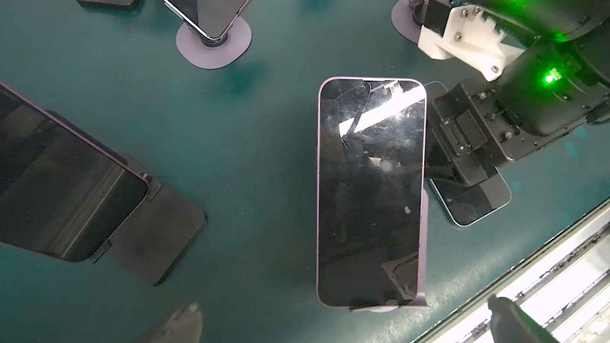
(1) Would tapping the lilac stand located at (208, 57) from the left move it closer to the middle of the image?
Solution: yes
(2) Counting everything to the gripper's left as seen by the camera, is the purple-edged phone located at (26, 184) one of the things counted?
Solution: yes
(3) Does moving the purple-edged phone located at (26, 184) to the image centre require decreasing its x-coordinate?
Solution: no
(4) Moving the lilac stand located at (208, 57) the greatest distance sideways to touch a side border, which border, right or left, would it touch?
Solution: right
